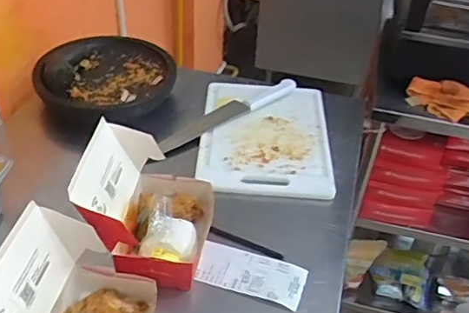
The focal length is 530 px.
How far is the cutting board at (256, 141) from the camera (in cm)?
105.4
